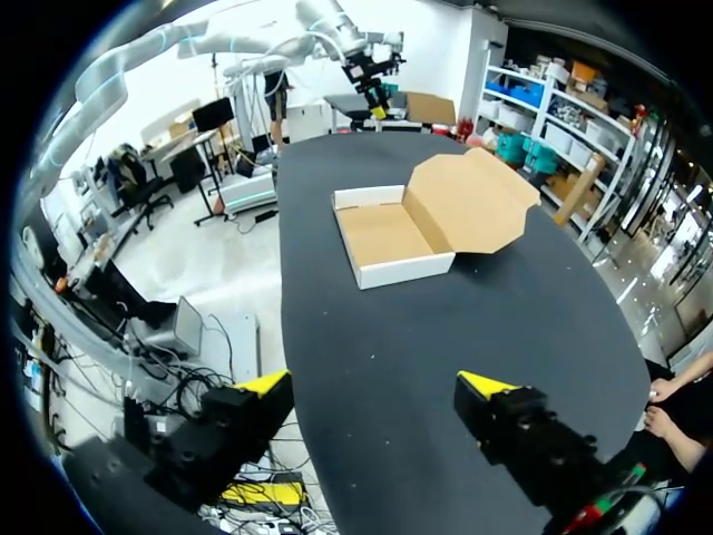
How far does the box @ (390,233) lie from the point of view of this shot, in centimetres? Depth: 39.8 centimetres.
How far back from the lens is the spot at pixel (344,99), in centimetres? Roughly 147.9 centimetres.
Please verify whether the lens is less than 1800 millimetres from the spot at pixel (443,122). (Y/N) Y.
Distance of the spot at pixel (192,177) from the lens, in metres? That's 1.906 metres.
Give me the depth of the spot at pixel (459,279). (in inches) Its depth is about 13.6 inches.
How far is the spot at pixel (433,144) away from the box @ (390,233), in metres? Roughly 0.604 metres in a straight line.
